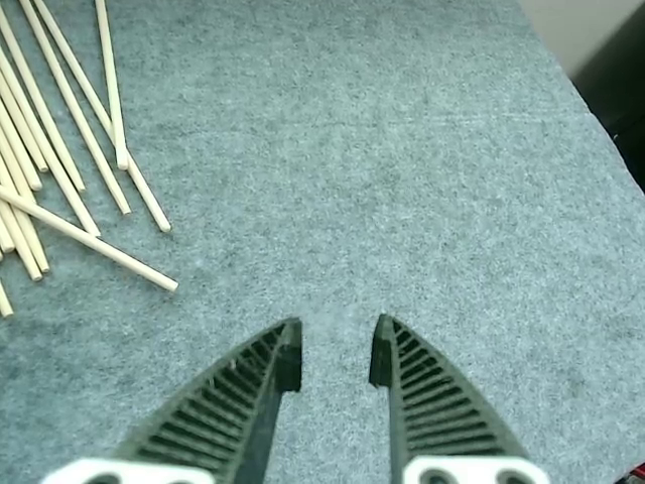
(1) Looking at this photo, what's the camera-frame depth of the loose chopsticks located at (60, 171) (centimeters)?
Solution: 26.7 cm
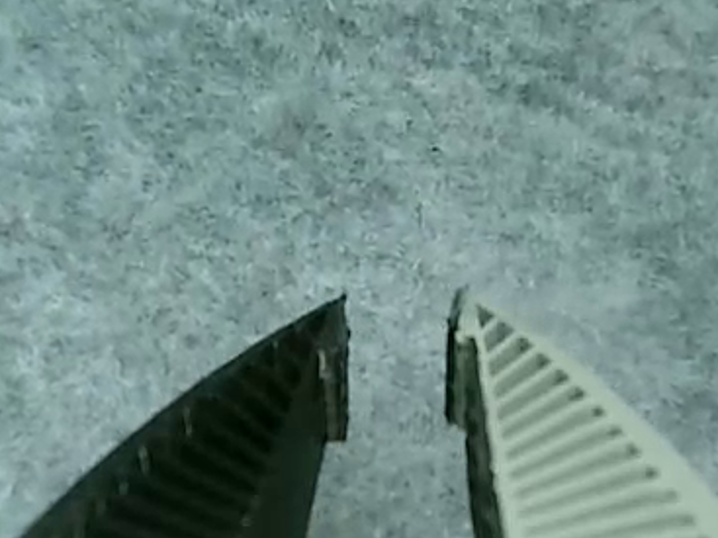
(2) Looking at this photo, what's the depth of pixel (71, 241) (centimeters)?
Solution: 14.9 cm
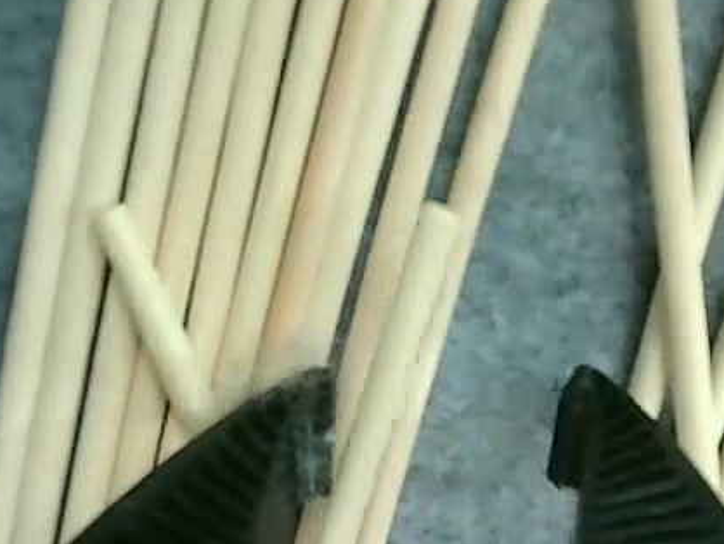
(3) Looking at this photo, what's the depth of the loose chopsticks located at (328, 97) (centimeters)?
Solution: 11.9 cm
